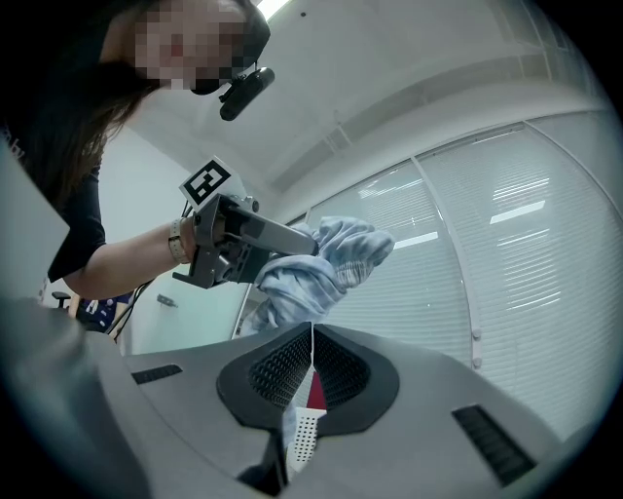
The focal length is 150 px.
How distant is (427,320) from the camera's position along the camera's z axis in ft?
1.466

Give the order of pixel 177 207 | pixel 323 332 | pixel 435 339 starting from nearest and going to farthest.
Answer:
pixel 323 332 → pixel 435 339 → pixel 177 207

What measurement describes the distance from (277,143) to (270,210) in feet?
3.526

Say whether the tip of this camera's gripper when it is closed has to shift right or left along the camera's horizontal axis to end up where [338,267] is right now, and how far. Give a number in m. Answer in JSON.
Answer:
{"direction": "right", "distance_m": 0.031}

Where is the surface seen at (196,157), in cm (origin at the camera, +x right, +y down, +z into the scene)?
(-177.9, -141.1, 167.8)

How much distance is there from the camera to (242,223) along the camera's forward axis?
0.492 ft

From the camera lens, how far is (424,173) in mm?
742

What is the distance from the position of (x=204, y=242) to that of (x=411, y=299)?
694mm

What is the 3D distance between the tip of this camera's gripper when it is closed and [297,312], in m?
0.025

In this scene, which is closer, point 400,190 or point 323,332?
point 323,332

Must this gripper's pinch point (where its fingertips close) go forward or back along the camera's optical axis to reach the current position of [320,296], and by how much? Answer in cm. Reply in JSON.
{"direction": "forward", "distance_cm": 2.9}

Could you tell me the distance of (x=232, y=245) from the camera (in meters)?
0.166

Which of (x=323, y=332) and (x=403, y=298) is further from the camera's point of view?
(x=403, y=298)

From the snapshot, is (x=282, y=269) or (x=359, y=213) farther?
(x=359, y=213)

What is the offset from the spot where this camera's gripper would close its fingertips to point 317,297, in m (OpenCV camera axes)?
(0.012, -0.007, 0.029)

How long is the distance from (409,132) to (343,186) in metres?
0.881

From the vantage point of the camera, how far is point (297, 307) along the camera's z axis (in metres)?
0.130

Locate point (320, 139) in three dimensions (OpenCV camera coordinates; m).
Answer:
(0.112, -1.495, 1.729)

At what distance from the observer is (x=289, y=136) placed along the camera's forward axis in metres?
1.842

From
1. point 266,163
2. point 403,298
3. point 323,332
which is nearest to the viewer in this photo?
point 323,332

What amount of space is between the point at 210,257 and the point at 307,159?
7.588 feet

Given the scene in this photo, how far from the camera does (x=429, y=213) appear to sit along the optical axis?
2.072 feet

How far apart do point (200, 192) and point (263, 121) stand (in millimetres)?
2427

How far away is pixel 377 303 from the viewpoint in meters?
0.624

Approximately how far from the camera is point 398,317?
1.744ft

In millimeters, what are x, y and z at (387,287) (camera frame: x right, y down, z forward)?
(350, 174, 629)
